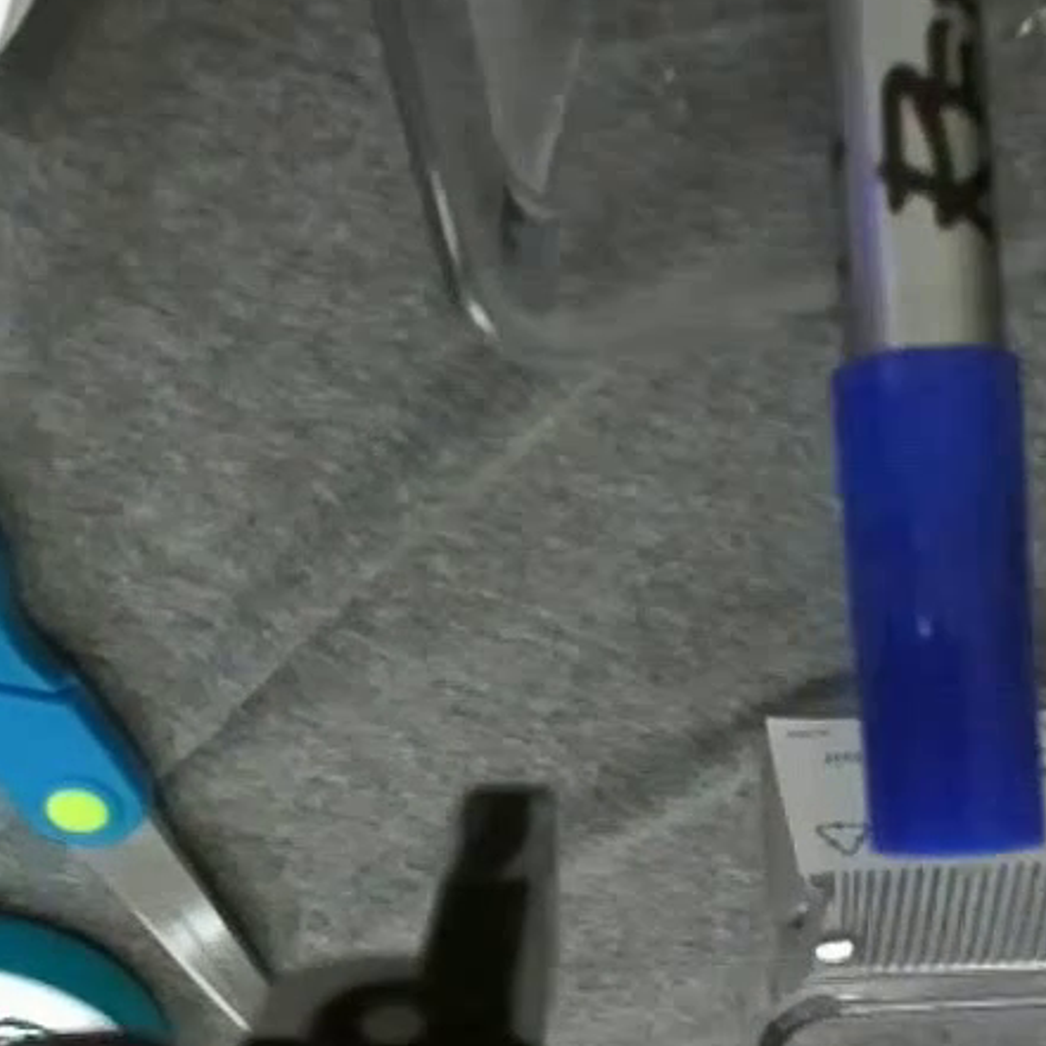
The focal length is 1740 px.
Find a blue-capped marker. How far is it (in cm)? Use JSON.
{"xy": [928, 375], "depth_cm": 15.6}
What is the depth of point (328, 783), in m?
0.31
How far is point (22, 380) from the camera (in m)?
0.26
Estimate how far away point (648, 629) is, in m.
0.30
